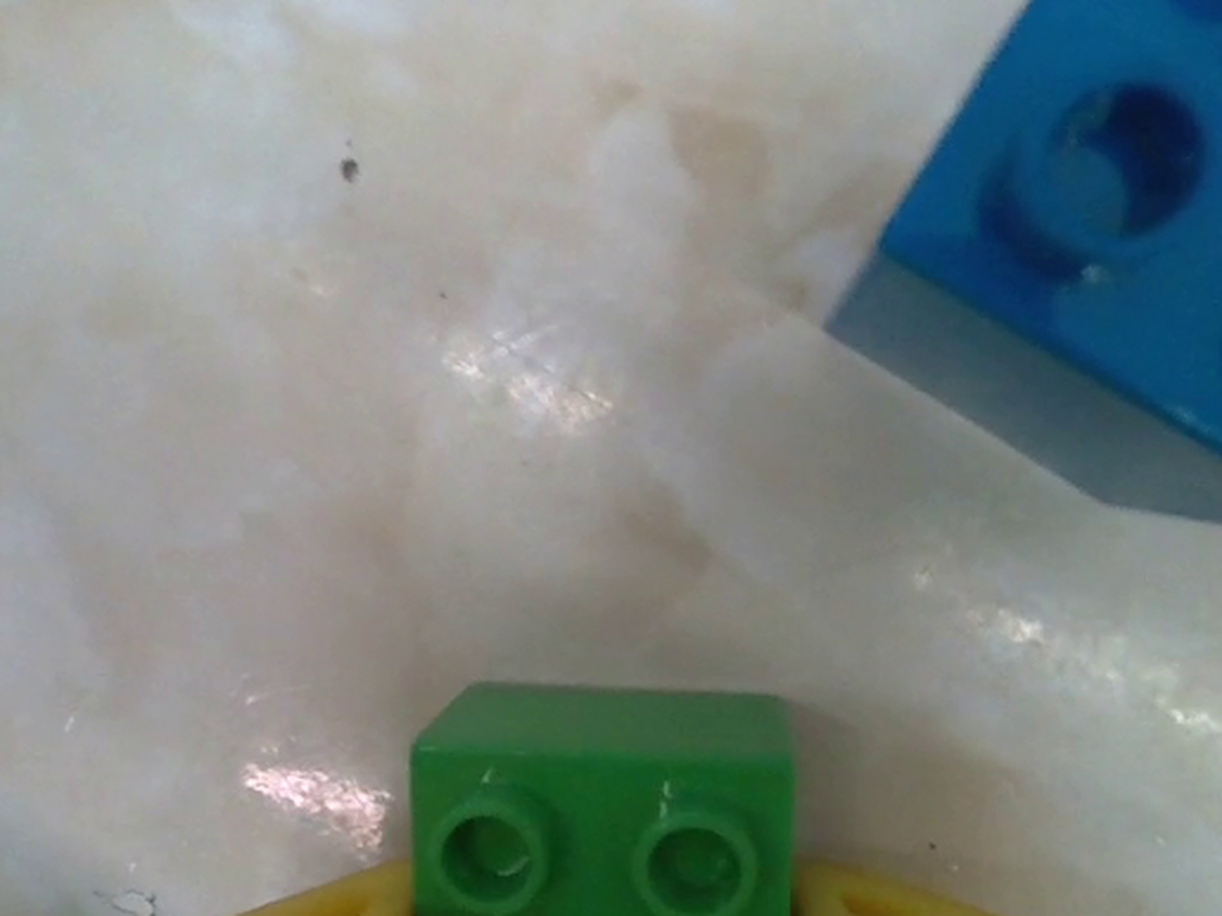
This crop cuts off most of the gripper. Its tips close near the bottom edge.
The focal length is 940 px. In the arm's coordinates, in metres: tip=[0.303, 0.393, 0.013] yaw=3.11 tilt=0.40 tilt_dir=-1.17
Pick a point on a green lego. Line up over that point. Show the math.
Green lego: at (601, 803)
Going straight down, the gripper lands at: (606, 906)
Offset right in the image: about 0.002 m
Offset up in the image: about 0.017 m
Image right, in the arm's axes = (cos(yaw), sin(yaw)) = (cos(3.11), sin(3.11)) = (-1.000, 0.032)
Image up, in the arm's axes = (-sin(yaw), cos(yaw)) = (-0.032, -1.000)
Move = offset right * image right + offset up * image up = 0.002 * (-1.000, 0.032) + 0.017 * (-0.032, -1.000) = (-0.003, -0.017) m
Goal = tip + move = (0.303, 0.393) + (-0.003, -0.017) = (0.300, 0.376) m
Length of the move = sqrt((-0.003)^2 + (-0.017)^2) = 0.017 m
Lined up before the move (within 0.02 m)? 0.017 < 0.02, so yes
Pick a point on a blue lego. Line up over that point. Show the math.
Blue lego: at (1170, 233)
Going straight down, the gripper lands at: (606, 906)
Offset right in the image: about 0.035 m
Offset up in the image: about 0.055 m
Image right, in the arm's axes = (cos(yaw), sin(yaw)) = (cos(3.11), sin(3.11)) = (-1.000, 0.032)
Image up, in the arm's axes = (-sin(yaw), cos(yaw)) = (-0.032, -1.000)
Move = offset right * image right + offset up * image up = 0.035 * (-1.000, 0.032) + 0.055 * (-0.032, -1.000) = (-0.037, -0.054) m
Goal = tip + move = (0.303, 0.393) + (-0.037, -0.054) = (0.266, 0.339) m
Length of the move = sqrt((-0.037)^2 + (-0.054)^2) = 0.065 m
Lined up before the move (within 0.02 m)? 0.065 >= 0.02, so no
